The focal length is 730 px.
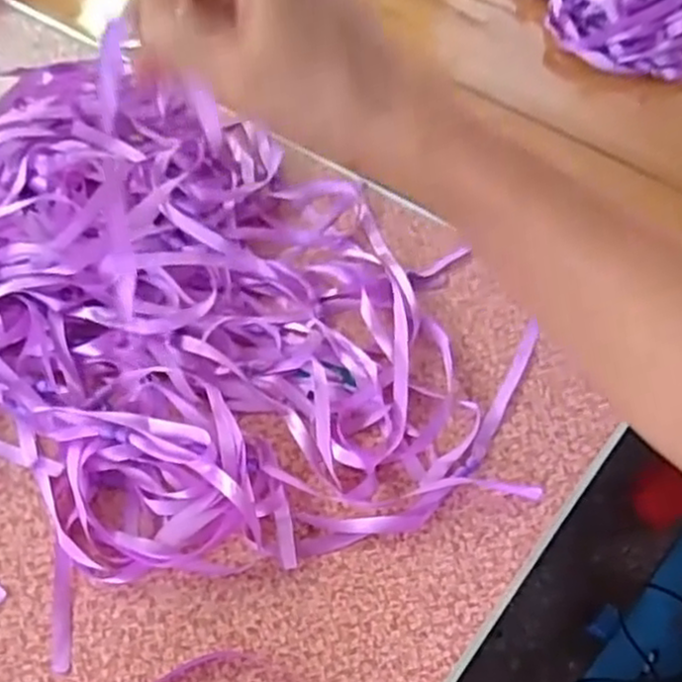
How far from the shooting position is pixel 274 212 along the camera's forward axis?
23.95 inches

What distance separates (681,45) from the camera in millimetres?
706

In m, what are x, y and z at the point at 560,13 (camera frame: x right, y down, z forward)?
(0.193, -0.274, 0.737)

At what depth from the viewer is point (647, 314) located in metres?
0.314

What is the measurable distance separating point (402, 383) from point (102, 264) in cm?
21.9

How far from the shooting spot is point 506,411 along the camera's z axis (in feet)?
1.636

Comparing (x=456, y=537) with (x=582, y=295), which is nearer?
(x=582, y=295)

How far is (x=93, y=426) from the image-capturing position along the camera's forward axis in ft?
1.540

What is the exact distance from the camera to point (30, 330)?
19.64 inches

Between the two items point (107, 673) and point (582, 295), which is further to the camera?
point (107, 673)

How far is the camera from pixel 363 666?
38.9cm

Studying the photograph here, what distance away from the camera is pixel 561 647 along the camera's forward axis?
1075 mm

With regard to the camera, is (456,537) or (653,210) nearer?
(456,537)

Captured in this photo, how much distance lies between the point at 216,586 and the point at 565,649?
85.3cm

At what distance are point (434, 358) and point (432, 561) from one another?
0.154m

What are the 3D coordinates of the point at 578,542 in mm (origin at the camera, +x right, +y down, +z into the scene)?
(398, 339, 1179)

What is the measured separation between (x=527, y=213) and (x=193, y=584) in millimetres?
274

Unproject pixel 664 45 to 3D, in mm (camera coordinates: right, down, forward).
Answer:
(274, -237, 704)

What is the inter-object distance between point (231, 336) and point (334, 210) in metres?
0.144

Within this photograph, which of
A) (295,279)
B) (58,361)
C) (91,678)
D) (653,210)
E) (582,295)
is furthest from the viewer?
(653,210)

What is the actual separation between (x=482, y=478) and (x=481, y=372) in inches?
3.29

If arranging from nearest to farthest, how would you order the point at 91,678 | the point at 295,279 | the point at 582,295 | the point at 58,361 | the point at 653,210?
the point at 582,295, the point at 91,678, the point at 58,361, the point at 295,279, the point at 653,210

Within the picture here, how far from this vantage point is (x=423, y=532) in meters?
0.441
